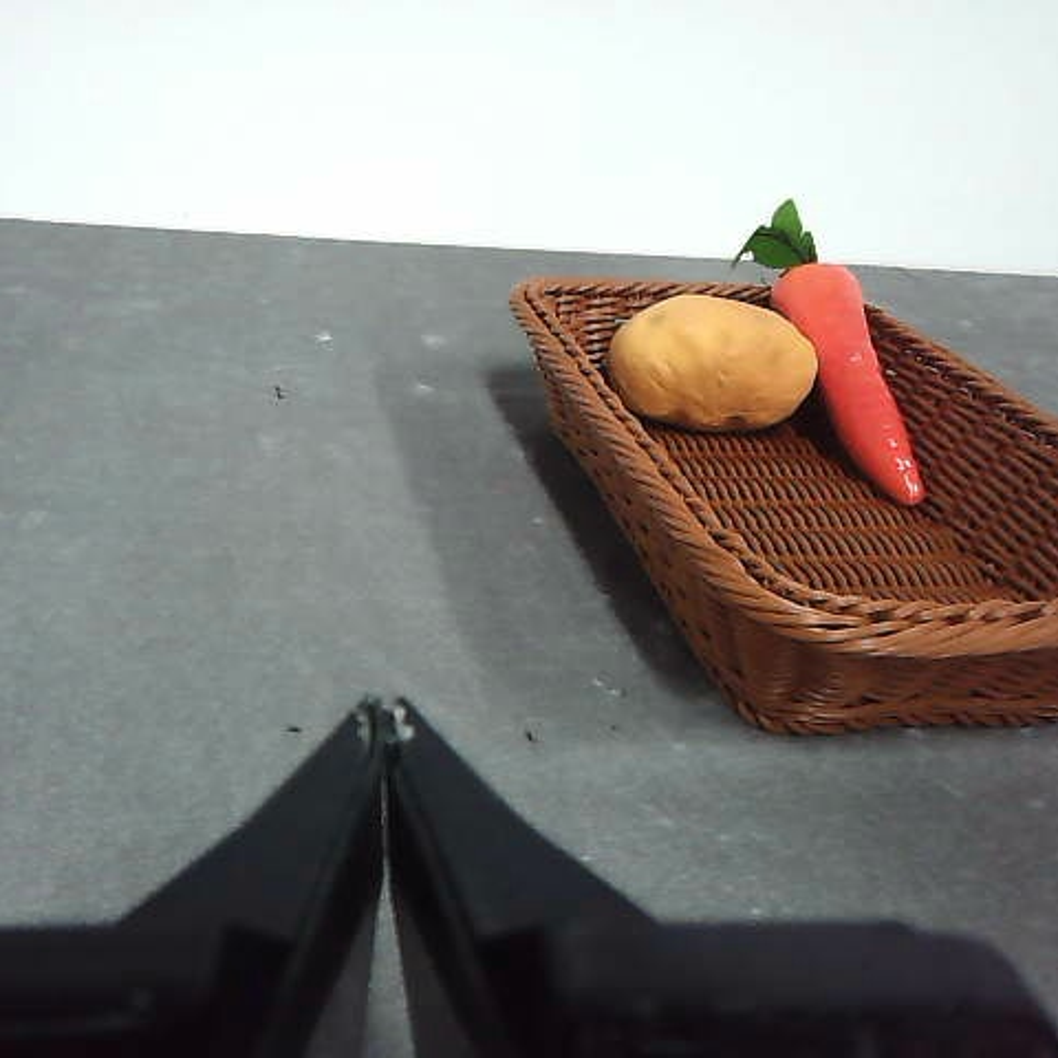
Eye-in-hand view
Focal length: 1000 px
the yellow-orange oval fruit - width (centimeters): 5.9
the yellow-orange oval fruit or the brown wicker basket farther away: yellow-orange oval fruit
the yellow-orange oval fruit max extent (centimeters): 9.1
